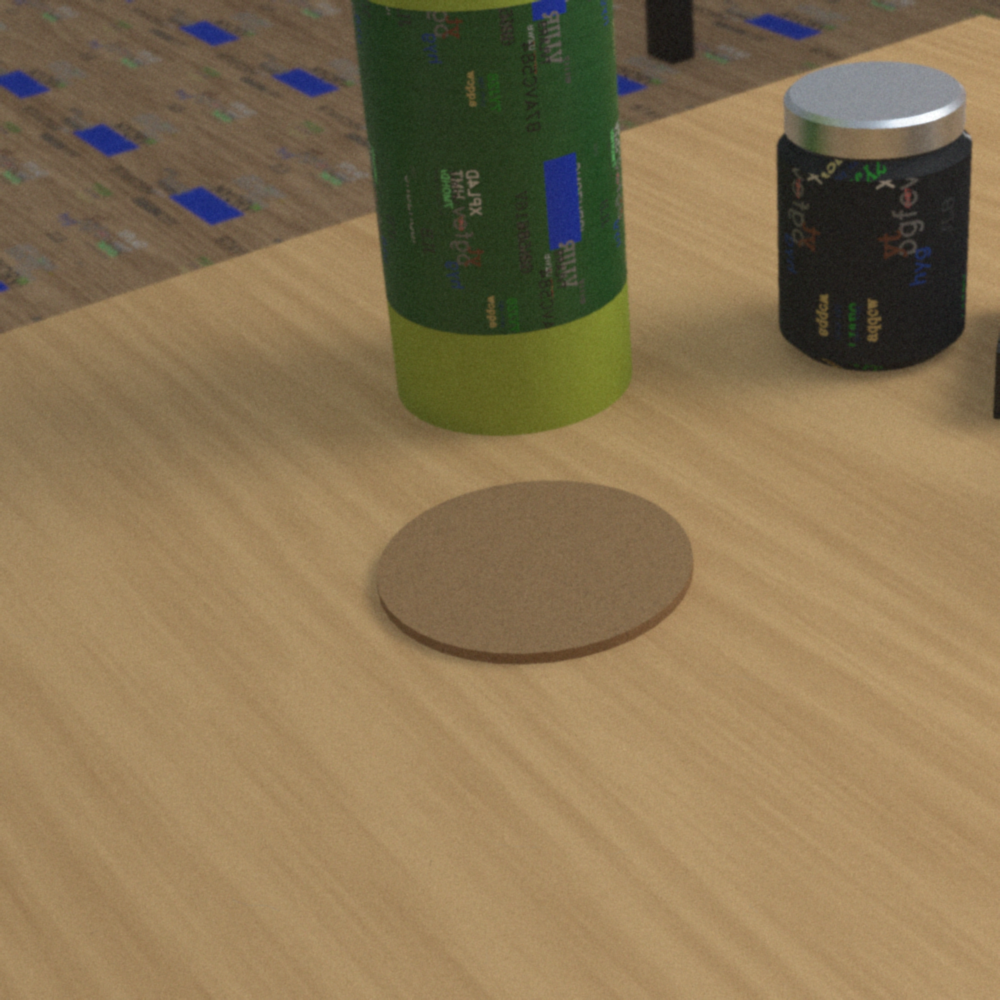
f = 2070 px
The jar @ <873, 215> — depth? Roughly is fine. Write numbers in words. seven hundred nineteen millimetres
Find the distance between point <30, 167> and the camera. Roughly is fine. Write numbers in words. two thousand nine hundred seventy-two millimetres
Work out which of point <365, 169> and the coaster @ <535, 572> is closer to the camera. the coaster @ <535, 572>
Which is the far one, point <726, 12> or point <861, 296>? point <726, 12>
